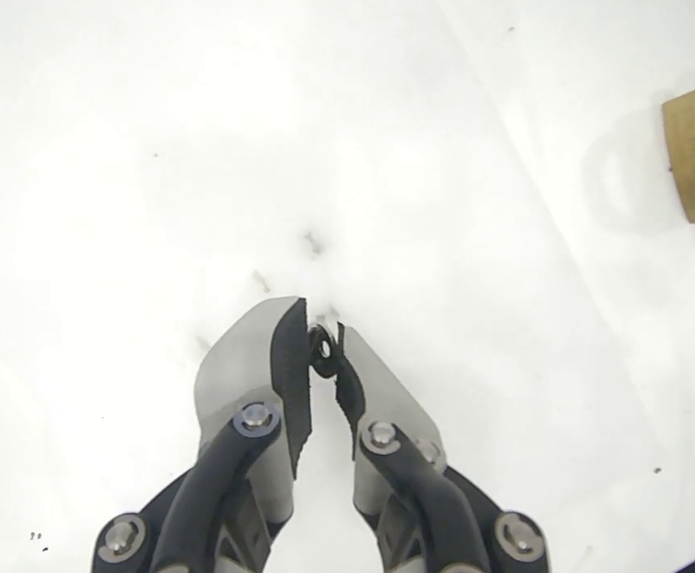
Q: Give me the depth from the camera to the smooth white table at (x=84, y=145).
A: 0.143 metres
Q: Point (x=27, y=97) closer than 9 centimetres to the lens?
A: no
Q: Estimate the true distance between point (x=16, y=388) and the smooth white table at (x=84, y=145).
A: 0.103 metres
